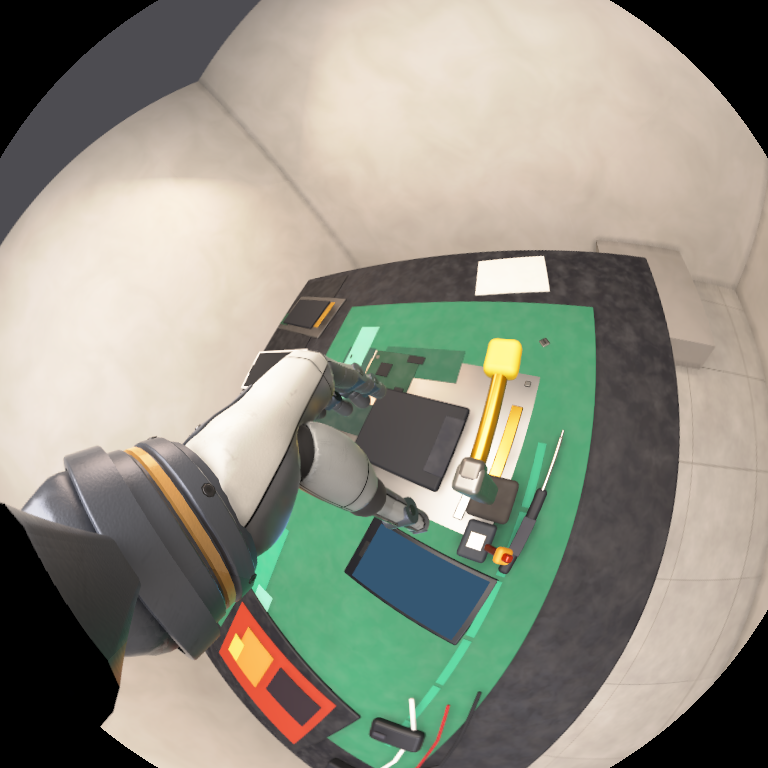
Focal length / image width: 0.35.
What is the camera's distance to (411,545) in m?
0.514

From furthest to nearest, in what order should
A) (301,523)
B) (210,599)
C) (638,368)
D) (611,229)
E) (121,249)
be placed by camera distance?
(611,229), (121,249), (301,523), (638,368), (210,599)

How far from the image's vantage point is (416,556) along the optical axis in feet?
1.627

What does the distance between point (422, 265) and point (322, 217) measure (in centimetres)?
154.9

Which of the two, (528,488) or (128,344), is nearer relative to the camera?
(528,488)

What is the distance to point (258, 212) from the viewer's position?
5.081 feet

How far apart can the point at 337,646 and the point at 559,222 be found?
2238 mm

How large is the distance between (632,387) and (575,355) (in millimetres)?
167

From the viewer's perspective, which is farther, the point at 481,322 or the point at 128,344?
the point at 128,344

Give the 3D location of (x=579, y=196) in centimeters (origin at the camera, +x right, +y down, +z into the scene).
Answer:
(114.6, -109.9, 100.0)

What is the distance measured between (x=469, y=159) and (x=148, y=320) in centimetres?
210.9

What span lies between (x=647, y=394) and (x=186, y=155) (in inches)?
99.38

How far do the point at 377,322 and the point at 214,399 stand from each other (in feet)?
4.295

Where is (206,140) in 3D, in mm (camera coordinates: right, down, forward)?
(-1246, -1710, 1019)

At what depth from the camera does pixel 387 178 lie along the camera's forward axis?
1.462 metres

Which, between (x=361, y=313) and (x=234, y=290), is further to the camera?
(x=234, y=290)

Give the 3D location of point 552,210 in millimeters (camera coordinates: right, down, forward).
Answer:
(1044, -1074, 1187)

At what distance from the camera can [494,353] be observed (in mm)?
340

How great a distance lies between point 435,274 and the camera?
0.931 metres

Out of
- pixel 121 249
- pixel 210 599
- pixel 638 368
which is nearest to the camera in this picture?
pixel 210 599

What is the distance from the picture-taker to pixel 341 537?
605mm

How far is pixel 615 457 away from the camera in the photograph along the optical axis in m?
0.395

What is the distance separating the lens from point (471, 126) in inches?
36.53
